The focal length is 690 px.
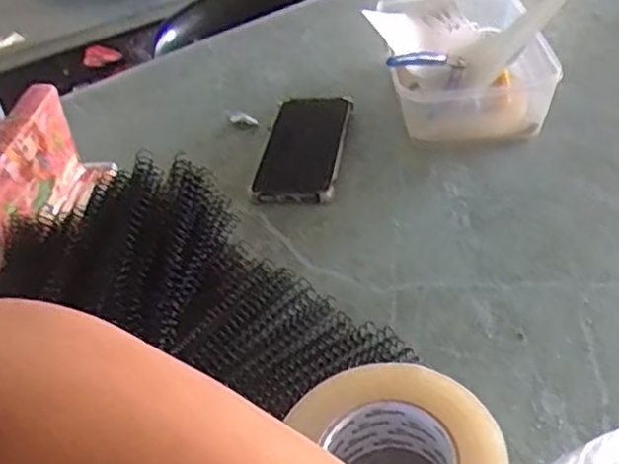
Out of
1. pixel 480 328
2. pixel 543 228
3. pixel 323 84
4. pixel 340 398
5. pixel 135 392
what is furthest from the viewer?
pixel 323 84

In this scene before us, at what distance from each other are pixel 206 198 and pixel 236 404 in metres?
0.371

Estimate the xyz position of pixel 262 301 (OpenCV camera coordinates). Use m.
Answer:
(-0.038, 0.056, 0.558)

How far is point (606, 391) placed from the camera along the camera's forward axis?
45.6 cm

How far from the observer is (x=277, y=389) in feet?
1.591

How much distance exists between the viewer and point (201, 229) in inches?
20.85

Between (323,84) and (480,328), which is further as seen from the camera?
(323,84)

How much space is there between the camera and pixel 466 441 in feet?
1.269

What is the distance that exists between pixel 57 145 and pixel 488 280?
1.433ft

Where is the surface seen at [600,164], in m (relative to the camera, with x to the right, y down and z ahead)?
(0.276, -0.064, 0.643)

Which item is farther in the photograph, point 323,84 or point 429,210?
point 323,84

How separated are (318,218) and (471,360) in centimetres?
21.5

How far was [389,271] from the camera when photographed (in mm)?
563

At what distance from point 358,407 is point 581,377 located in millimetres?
166

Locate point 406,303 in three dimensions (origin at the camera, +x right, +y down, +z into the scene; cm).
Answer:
(7.5, 5.6, 53.7)

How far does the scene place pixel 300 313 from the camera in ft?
1.776

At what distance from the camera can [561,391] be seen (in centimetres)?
46.2

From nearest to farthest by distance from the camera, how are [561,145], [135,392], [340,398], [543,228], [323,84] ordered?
[135,392] → [340,398] → [543,228] → [561,145] → [323,84]

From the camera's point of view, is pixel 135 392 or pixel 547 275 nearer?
pixel 135 392

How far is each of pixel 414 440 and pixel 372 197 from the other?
273 mm

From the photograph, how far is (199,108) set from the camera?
816 mm

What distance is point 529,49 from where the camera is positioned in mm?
698

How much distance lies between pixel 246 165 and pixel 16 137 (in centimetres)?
22.8
